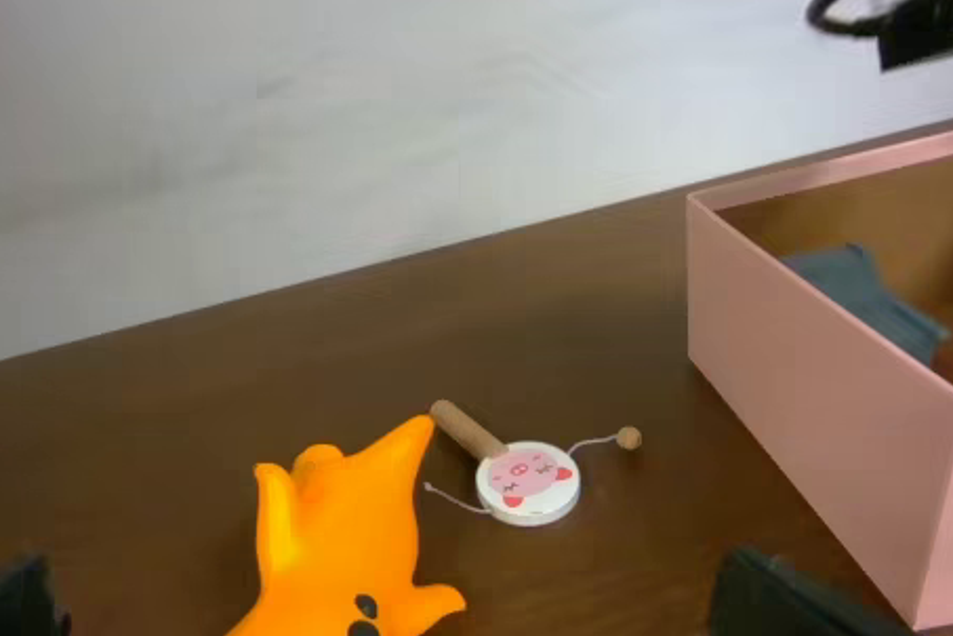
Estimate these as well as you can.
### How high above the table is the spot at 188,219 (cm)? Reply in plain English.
Its height is 8.2 cm.

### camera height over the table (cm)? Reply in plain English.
The camera is at 24.5 cm.

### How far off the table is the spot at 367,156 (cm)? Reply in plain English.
It's 9.6 cm up.

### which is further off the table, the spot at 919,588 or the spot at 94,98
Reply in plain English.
The spot at 94,98 is higher.

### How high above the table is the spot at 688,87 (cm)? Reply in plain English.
Its height is 8.4 cm.

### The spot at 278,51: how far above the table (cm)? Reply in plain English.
It's 19.4 cm up.

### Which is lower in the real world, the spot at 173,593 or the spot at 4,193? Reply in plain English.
It's the spot at 173,593.

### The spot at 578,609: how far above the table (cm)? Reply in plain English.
It's 0.0 cm up.

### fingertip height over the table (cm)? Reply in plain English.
I'd estimate 17.0 cm.

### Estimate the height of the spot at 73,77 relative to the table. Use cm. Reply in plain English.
Its height is 21.6 cm.

